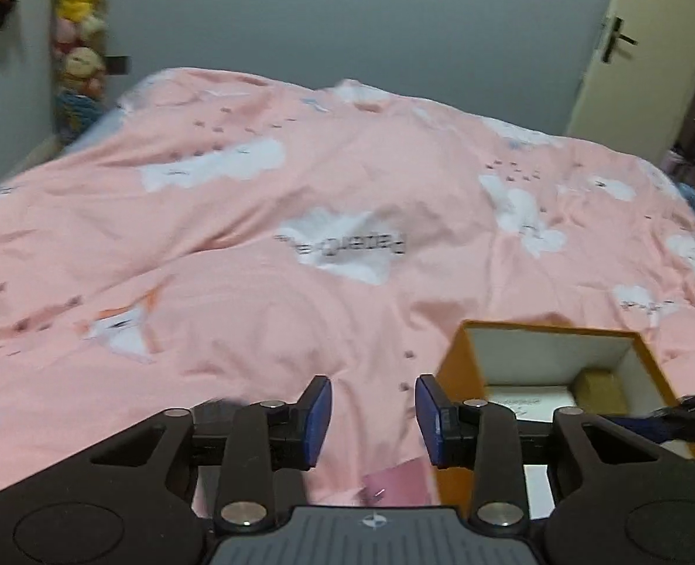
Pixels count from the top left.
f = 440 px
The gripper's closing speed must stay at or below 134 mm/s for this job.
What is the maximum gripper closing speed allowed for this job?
The maximum gripper closing speed is 134 mm/s.
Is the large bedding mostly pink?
Yes, mostly pink.
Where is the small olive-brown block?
In the open box
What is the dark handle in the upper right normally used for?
It is used to open and close the door.
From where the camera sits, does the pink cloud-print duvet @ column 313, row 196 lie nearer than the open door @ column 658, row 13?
Yes.
